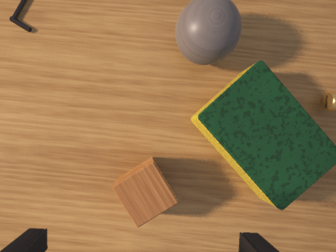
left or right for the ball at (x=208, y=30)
Right
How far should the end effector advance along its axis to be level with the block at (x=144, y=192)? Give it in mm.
Approx. 91 mm
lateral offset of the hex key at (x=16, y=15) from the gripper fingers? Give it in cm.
12.5 cm left
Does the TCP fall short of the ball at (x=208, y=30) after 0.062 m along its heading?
Yes
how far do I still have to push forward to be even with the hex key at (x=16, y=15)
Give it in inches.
Approx. 5.3 in
